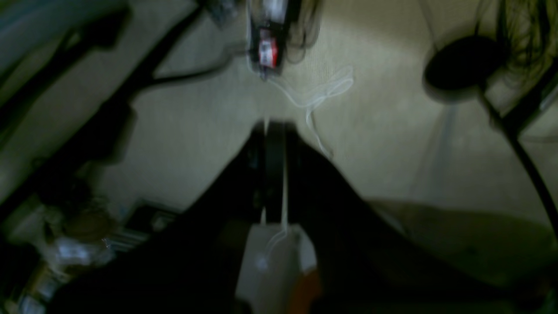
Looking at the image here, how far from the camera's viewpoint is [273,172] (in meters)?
0.091

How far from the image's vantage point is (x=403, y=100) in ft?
0.641
